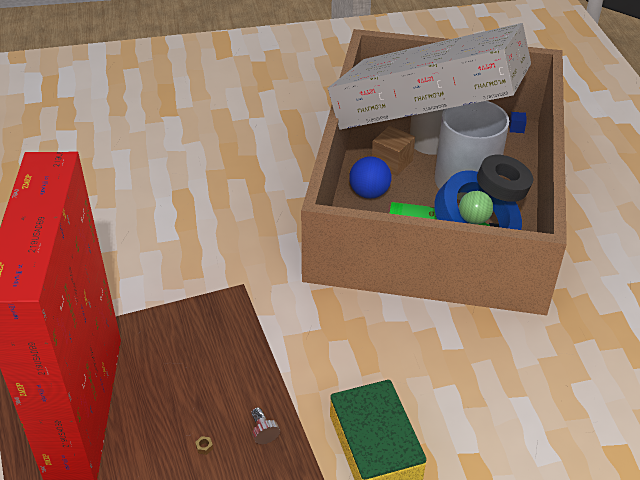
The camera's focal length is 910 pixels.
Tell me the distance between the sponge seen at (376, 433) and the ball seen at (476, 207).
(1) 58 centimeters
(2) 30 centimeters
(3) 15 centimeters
2

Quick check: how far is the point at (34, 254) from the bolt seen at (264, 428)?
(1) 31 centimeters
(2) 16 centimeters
1

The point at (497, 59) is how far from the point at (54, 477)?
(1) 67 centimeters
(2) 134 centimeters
1

